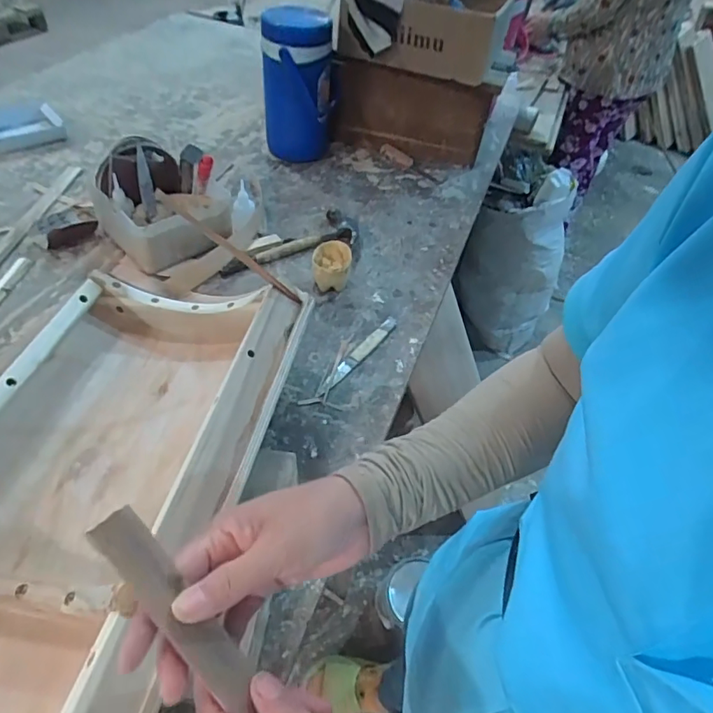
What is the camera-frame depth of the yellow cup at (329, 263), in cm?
74.6
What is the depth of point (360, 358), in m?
0.677
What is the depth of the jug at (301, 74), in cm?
95.2
